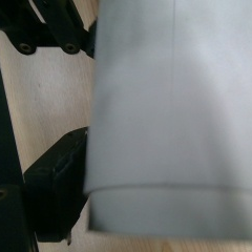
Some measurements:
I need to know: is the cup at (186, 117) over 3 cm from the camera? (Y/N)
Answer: Y
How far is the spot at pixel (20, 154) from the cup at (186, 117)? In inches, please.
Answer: 6.9 in
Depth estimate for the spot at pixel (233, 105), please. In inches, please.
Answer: 2.1 in
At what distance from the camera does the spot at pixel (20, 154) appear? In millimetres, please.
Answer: 199 mm
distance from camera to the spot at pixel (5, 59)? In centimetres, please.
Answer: 19.9 cm
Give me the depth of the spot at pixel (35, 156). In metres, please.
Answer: 0.196 m
